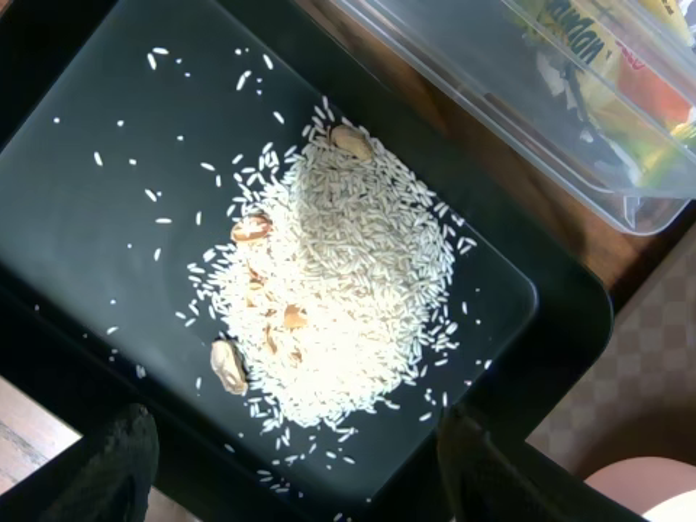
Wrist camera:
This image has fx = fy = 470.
Q: alignment move for the container at x=606, y=81? No need to be exact. Reply in plain English.
A: In the plane at right angles to the fingers, the tool must move to align with the container at x=606, y=81 by 4 in right and 2 in up.
Q: Estimate the left/right move needed to align the gripper with the black tray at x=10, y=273. No need to be exact. Reply in plain English.
A: Taken left-right from the claw, the black tray is located 5 in left.
Q: Report the distance the container at x=606, y=81 lies ahead of the fingertips along the gripper's heading. No need to be exact. Reply in plain English.
A: The container at x=606, y=81 lies ahead of the gripper tips, along the gripper axis, by 4 in.
Q: what's the forward distance to the black tray from the fingertips along the gripper's pointing direction
No need to be exact. Reply in plain English.
A: The along-axis distance from the fingertips to the black tray works out to 5 in.
